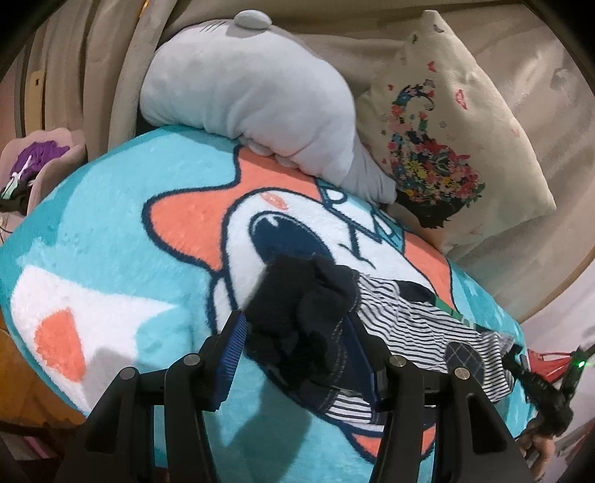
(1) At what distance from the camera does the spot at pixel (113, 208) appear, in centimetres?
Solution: 15.9 centimetres.
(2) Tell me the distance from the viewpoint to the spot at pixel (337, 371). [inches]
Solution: 5.6 inches.
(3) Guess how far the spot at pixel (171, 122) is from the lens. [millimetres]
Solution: 275 millimetres.
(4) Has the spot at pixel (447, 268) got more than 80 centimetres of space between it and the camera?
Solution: No.
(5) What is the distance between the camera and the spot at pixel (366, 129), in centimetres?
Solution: 28.5 centimetres.
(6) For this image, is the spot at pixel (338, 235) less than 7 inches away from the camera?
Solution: No.
